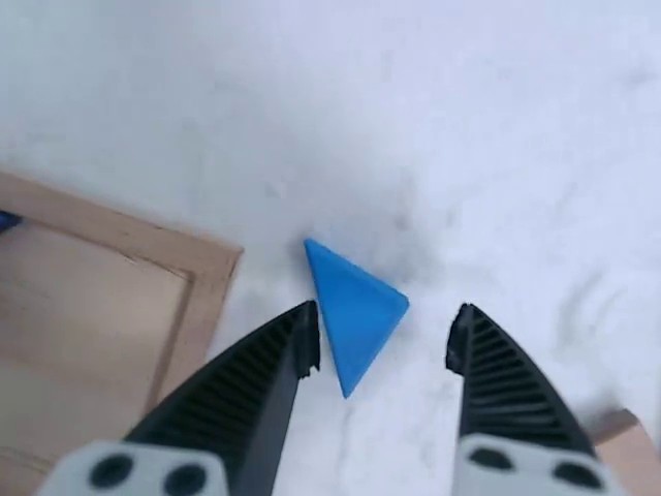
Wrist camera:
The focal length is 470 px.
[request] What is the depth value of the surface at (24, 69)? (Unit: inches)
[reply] 5.0 inches
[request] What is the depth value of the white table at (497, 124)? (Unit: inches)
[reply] 5.0 inches
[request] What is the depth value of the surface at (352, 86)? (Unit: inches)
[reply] 4.9 inches
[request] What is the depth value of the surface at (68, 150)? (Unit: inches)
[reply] 5.2 inches
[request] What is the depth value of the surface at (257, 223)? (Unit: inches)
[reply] 5.2 inches
